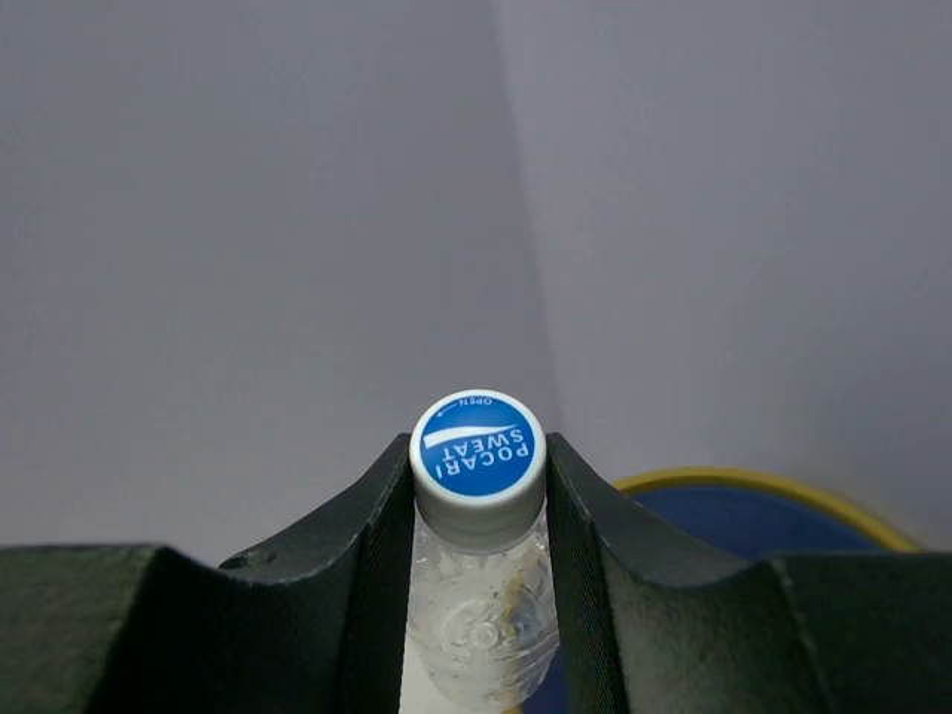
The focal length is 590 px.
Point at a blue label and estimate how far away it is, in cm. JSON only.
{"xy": [478, 442], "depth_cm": 13.6}
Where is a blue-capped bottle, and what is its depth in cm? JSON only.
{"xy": [481, 618], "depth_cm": 16.6}
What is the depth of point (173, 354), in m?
0.555
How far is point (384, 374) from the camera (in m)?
0.653
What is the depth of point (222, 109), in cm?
48.9
